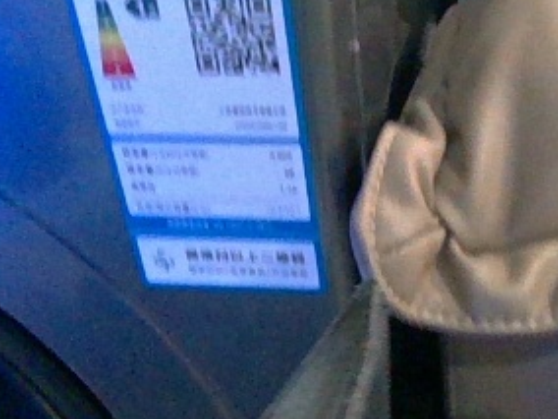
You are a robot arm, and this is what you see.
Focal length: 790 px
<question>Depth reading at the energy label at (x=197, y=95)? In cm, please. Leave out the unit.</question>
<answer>23.8</answer>
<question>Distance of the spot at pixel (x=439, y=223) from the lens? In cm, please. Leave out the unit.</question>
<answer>24.4</answer>
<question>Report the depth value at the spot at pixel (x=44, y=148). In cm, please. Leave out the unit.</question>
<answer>26.6</answer>
